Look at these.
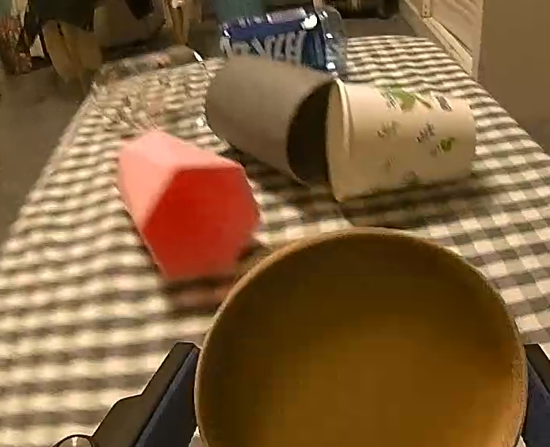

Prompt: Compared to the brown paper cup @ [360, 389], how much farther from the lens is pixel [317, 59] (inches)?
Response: 11.9 inches

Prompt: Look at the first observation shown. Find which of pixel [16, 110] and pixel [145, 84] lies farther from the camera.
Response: pixel [16, 110]

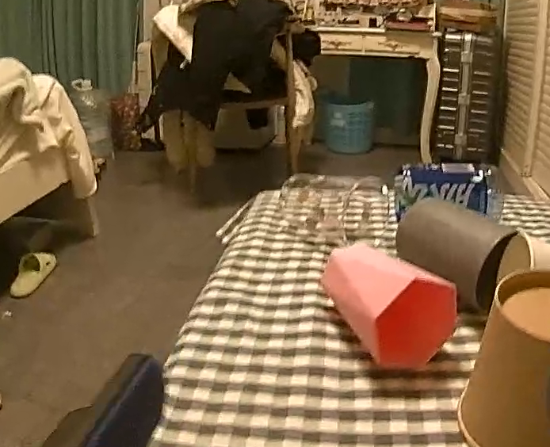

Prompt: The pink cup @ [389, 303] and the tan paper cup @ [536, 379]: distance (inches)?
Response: 4.1 inches

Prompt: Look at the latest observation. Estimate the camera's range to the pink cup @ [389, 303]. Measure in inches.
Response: 11.3 inches

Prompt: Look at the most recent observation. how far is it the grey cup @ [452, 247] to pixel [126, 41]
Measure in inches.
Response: 129.7 inches

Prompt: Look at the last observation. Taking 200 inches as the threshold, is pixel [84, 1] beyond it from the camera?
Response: no

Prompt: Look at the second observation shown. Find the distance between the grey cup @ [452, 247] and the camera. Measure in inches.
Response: 14.0 inches

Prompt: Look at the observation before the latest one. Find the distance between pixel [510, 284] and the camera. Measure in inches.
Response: 9.0 inches

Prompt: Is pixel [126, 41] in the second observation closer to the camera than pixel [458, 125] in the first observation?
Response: no

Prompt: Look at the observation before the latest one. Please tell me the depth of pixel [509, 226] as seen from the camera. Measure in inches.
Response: 10.3 inches

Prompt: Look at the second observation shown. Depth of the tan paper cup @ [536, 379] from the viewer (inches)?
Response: 7.8 inches

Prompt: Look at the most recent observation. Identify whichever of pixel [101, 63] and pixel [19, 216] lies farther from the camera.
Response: pixel [101, 63]

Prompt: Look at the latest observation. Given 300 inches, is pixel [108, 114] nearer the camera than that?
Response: yes

